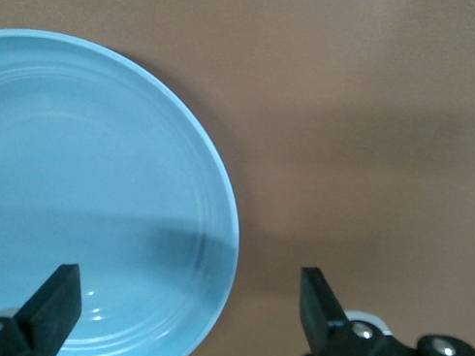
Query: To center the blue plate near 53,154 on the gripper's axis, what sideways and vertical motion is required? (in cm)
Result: 7.6 cm to the left; 4.7 cm up
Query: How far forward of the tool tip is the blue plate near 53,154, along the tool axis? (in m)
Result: ~0.040 m
